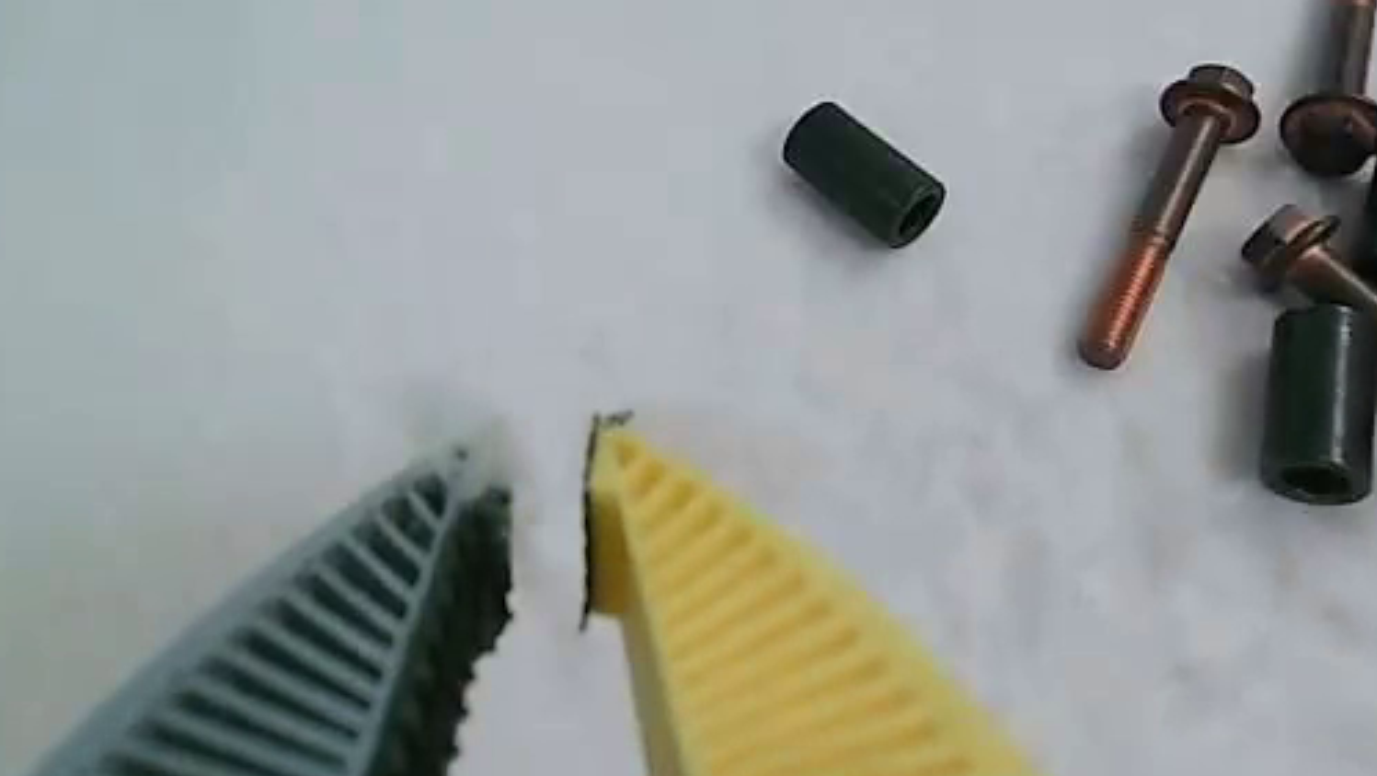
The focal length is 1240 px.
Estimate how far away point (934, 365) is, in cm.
26.7
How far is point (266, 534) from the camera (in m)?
0.27
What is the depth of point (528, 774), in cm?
23.0
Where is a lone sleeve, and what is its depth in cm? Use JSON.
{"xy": [862, 175], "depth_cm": 28.1}
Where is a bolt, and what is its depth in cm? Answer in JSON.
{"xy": [1160, 219], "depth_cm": 26.9}
